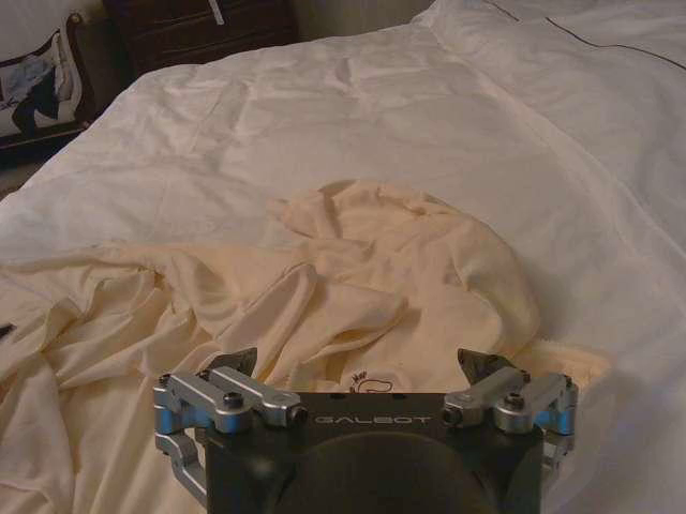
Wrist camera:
Can you estimate how far the spot at pixel (313, 97) is from the spot at pixel (653, 302)? Answer in mm. A rough figure will do. Just the number. Answer: 849
Can the camera see the clothes right now? Answer: Yes.
Is the spot at pixel (183, 134) nearer to the point the photo was taken from than the spot at pixel (259, 16)? Answer: Yes.
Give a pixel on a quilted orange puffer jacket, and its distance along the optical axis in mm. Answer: Not in the image.
